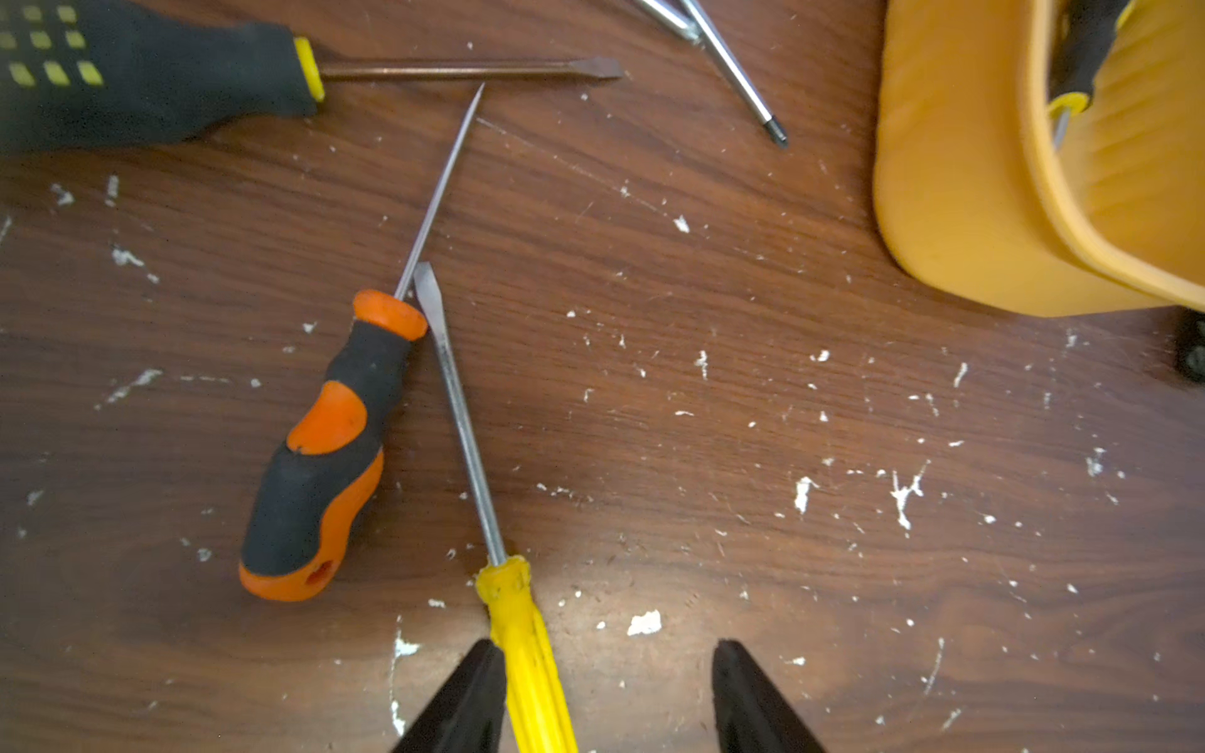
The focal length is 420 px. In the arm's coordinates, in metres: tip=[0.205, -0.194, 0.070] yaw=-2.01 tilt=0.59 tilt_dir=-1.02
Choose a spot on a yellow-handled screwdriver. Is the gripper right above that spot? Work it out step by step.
Yellow-handled screwdriver: at (522, 638)
Spot straight below the gripper: (550, 566)
Gap right in the picture ≈ -0.012 m
Gap up in the picture ≈ -0.014 m
Picture right, in the arm's axes = (cos(yaw), sin(yaw)) = (cos(-2.01), sin(-2.01)) = (-0.425, -0.905)
Picture up, in the arm's axes = (-sin(yaw), cos(yaw)) = (0.905, -0.425)
Move = gap right * picture right + gap up * picture up = -0.012 * (-0.425, -0.905) + (-0.014) * (0.905, -0.425) = (-0.008, 0.017) m
Target = tip + move = (0.205, -0.194) + (-0.008, 0.017) = (0.197, -0.177) m
Distance to move = sqrt((-0.008)^2 + 0.017^2) = 0.019 m
Lined up (within 0.02 m)? 0.019 < 0.02, so yes
